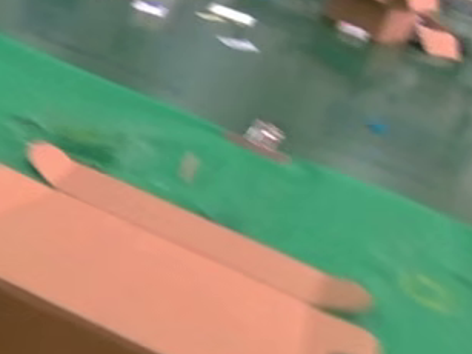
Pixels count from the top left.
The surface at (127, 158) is 0 centimetres above the table.
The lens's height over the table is 29 centimetres.
